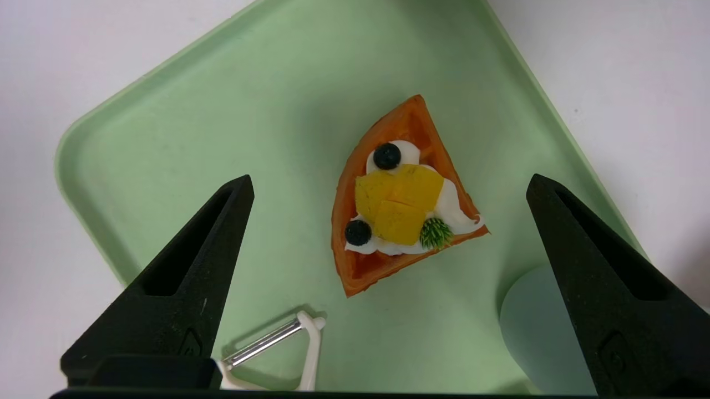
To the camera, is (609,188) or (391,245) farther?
(609,188)

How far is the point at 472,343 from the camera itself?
22.1 centimetres

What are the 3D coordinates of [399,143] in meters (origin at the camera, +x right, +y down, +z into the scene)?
(0.020, -0.028, 0.175)

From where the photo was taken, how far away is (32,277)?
8.79 inches

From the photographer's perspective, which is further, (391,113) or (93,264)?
(93,264)

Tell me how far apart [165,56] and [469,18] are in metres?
0.186

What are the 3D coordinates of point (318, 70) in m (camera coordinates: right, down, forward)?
(-0.024, -0.079, 0.217)

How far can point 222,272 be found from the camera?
0.302 feet

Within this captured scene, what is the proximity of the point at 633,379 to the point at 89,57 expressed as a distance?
0.292m

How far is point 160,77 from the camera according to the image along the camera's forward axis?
0.712 feet

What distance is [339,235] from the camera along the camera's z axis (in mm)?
188

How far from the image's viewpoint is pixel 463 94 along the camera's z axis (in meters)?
0.216

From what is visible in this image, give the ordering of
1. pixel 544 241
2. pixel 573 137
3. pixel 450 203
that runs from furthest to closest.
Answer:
pixel 573 137
pixel 450 203
pixel 544 241

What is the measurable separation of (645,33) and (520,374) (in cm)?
22.2

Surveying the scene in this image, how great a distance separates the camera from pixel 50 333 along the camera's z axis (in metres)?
0.224

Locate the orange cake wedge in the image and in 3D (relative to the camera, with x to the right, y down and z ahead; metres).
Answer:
[399,210], at (0.019, 0.004, 0.164)

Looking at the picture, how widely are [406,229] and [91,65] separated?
0.712 ft

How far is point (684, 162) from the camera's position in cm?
21.9
